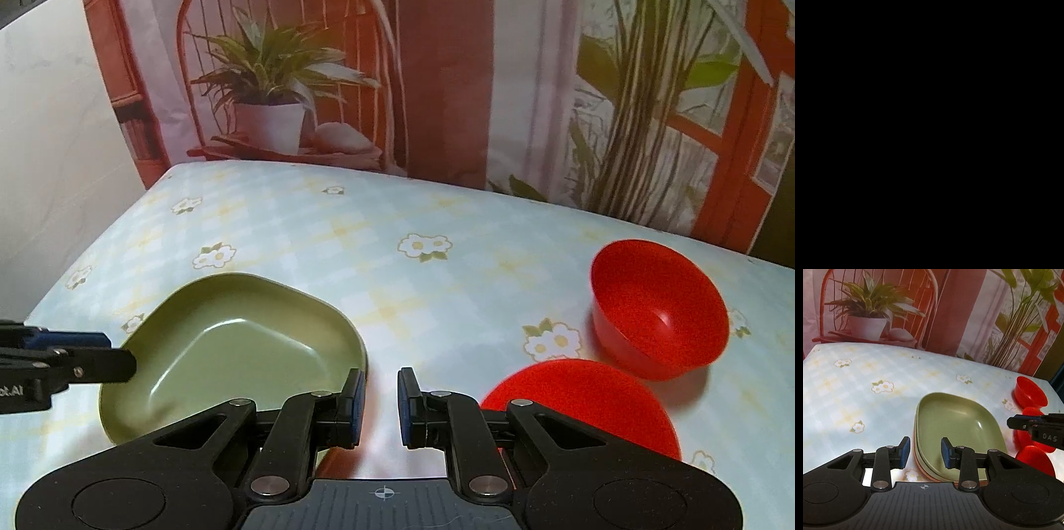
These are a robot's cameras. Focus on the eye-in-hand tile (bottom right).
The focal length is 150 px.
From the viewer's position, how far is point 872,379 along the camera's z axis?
29.9 centimetres

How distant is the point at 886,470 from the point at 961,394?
0.935 ft

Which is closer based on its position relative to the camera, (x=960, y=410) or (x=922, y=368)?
(x=960, y=410)

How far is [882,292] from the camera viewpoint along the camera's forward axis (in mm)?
353

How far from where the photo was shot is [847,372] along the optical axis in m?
0.294

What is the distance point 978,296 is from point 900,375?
0.349 meters

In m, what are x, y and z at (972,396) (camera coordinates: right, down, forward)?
(0.092, -0.008, 0.343)

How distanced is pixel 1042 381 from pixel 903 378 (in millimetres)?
625

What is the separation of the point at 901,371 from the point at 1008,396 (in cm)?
29.3

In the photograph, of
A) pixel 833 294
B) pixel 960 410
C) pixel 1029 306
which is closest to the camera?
pixel 960 410

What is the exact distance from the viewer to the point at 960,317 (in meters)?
0.434

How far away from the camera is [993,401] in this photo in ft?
1.154

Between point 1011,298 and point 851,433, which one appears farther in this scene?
point 1011,298

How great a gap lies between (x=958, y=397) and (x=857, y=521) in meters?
0.226

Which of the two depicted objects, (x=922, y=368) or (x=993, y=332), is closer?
(x=922, y=368)

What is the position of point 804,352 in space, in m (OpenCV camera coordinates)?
(-0.562, -0.215, 0.450)

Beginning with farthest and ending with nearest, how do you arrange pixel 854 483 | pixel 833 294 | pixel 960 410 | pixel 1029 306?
pixel 1029 306
pixel 833 294
pixel 960 410
pixel 854 483

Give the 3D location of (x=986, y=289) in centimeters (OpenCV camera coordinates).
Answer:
(17.1, -34.1, 35.2)

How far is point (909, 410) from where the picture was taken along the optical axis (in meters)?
0.270

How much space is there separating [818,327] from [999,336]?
2.226ft

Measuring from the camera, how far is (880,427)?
0.756 ft

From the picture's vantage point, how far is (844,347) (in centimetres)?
36.3

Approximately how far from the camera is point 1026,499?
4.2 cm
